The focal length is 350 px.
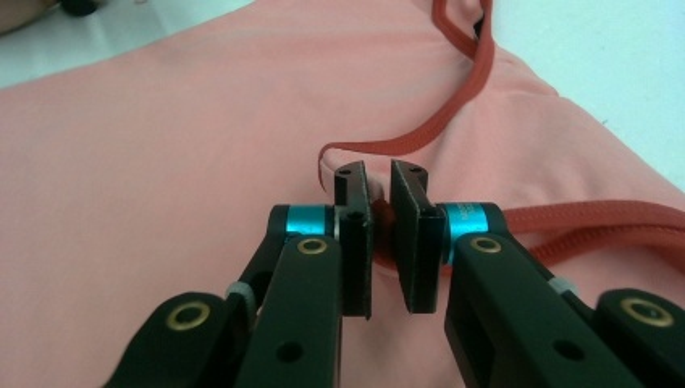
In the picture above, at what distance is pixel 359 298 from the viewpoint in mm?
81

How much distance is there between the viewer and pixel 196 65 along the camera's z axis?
22.9 cm

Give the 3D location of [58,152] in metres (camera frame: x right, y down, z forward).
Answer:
(-0.152, -0.022, 0.188)

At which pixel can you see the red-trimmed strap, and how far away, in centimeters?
[388, 222], 10.0 centimeters

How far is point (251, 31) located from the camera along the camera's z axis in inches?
9.86

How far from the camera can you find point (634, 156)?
0.167m

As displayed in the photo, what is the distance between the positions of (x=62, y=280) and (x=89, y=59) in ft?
0.565

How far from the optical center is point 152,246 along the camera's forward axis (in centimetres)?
15.0

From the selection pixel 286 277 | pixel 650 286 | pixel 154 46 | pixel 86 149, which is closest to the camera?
pixel 286 277

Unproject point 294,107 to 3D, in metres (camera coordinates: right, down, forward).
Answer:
(-0.027, -0.049, 0.199)

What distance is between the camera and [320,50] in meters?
0.232

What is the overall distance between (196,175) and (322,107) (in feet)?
0.251

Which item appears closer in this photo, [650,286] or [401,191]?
[401,191]

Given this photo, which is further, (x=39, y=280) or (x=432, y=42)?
(x=432, y=42)

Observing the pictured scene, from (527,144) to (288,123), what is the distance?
0.123m

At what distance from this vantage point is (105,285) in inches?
5.54

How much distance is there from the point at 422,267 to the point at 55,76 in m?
0.271

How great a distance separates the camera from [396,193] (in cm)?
10.0
